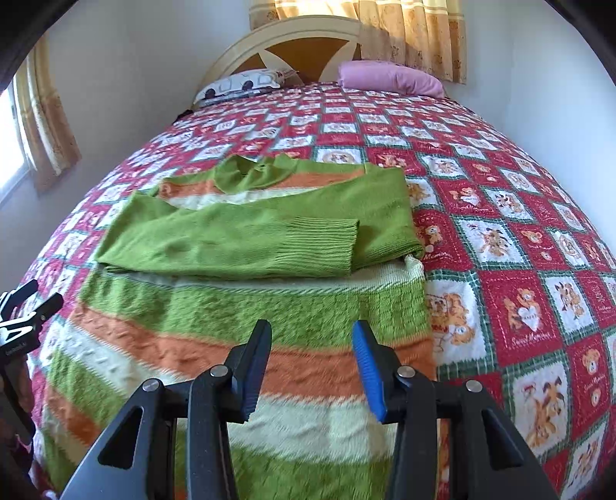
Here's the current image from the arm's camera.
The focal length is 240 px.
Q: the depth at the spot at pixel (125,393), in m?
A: Roughly 0.129 m.
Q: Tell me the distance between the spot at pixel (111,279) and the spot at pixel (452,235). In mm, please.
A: Close to 417 mm.
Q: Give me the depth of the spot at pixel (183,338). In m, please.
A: 0.164 m or so.
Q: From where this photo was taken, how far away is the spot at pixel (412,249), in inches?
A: I'd say 7.3 in.
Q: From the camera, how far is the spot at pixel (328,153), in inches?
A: Depth: 14.8 in.
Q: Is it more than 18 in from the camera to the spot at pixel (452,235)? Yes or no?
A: No
